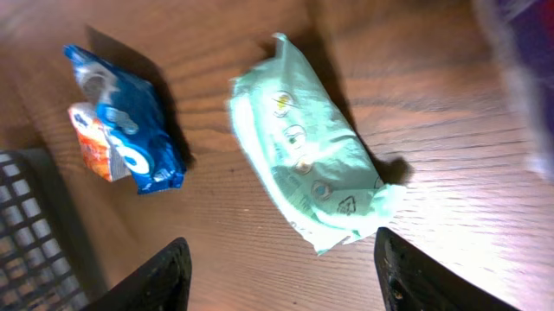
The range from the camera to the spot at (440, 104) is 13.1 centimeters.
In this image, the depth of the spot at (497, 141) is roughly 12.4 centimeters.
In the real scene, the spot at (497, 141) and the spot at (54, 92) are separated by 45.3 centimeters, point to point.
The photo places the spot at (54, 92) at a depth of 35.7 centimeters.
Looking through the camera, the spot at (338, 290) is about 20.6 centimeters away.
